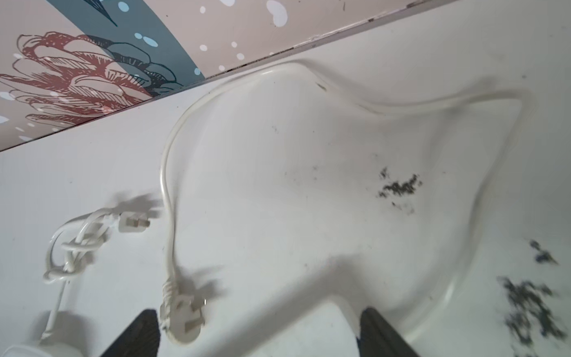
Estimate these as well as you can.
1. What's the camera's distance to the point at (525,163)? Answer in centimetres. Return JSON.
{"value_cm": 18.6}
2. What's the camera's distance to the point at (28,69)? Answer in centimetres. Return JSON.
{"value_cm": 30.6}
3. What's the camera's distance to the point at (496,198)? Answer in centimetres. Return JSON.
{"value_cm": 18.6}
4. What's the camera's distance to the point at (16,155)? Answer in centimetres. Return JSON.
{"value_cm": 40.2}
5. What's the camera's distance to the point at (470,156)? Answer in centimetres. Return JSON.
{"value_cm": 19.7}
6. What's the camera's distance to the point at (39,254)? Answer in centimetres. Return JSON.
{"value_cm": 31.6}
